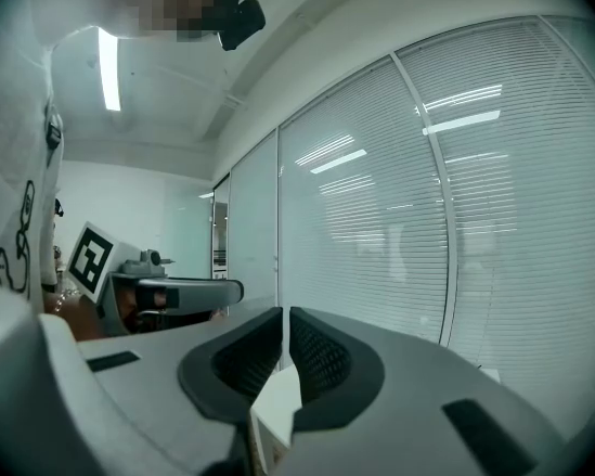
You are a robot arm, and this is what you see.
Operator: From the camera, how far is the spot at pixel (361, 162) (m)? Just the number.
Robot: 0.831
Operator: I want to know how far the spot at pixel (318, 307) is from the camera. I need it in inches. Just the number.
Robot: 40.6
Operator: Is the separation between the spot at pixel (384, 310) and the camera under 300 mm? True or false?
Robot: False.
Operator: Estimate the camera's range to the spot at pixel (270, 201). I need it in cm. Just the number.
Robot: 140.3
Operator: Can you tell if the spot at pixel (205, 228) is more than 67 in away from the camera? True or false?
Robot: True.
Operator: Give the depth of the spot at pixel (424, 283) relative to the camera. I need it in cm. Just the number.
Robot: 61.4
